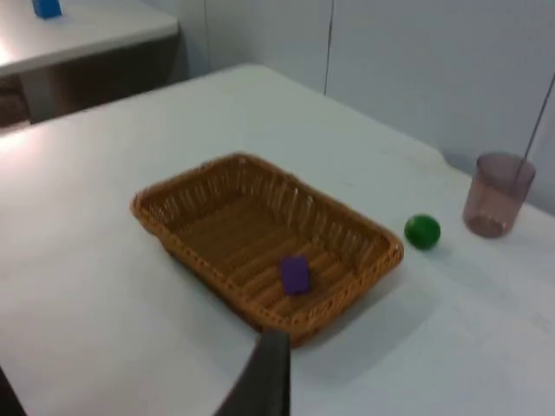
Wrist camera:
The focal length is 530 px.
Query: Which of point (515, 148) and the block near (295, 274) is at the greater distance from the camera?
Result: point (515, 148)
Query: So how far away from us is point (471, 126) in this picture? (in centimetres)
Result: 82.3
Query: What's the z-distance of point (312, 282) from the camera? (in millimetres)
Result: 611
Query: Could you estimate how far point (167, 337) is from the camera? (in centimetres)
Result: 55.2
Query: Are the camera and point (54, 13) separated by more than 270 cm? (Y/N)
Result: N
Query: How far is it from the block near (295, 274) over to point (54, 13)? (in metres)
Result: 1.109
